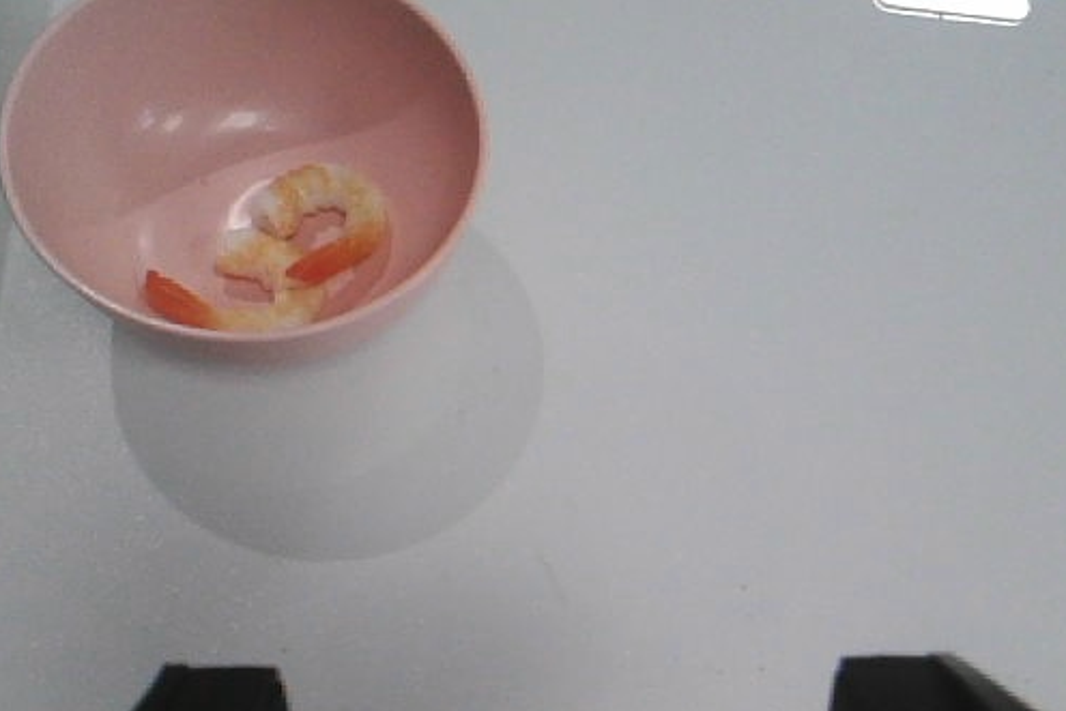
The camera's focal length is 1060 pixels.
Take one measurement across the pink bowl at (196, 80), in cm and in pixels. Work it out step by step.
Real size ≈ 13.2 cm
Edges: (1, 155), (484, 155)
Apparent size = 484 - 1 = 483 px
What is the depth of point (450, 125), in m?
0.33
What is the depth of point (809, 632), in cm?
32.7
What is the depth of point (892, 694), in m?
0.10
